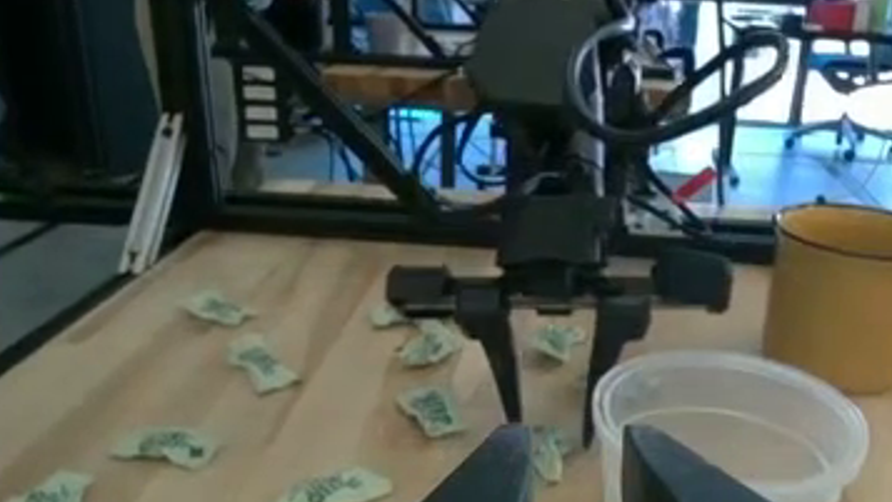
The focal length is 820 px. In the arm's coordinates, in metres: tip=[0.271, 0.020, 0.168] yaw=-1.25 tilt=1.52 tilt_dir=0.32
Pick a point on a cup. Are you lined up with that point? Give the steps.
Cup: pixel (868, 298)
Going straight down, the gripper lands: below the image
Gap right in the image ≈ 0.197 m
Gap up in the image ≈ 0.356 m
Image right, in the arm's axes = (cos(yaw), sin(yaw)) = (cos(-1.25), sin(-1.25)) = (0.315, -0.949)
Image up, in the arm's axes = (-sin(yaw), cos(yaw)) = (0.949, 0.315)
Move = gap right × image right + gap up × image up = 0.197 × (0.315, -0.949) + 0.356 × (0.949, 0.315) = (0.400, -0.075) m
Target = tip + move = (0.271, 0.020) + (0.400, -0.075) = (0.671, -0.055) m
Distance to move = √(0.400² + (-0.075)²) = 0.407 m
Lined up (within 0.02 m)? 0.407 ≥ 0.02, so no
